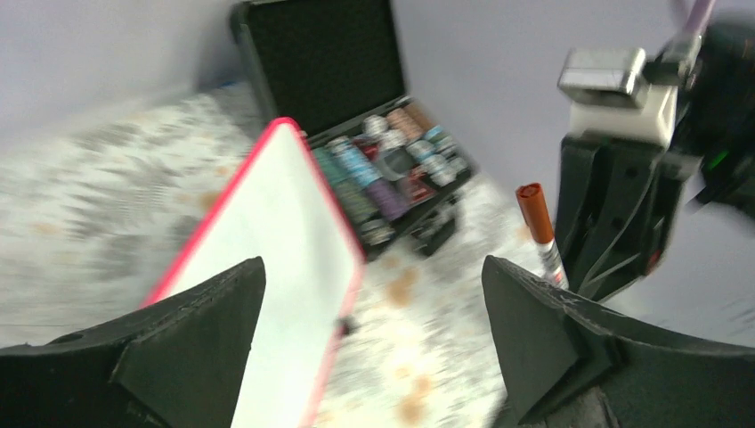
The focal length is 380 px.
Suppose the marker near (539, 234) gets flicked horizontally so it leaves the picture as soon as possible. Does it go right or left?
right
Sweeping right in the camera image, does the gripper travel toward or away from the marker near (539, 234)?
toward
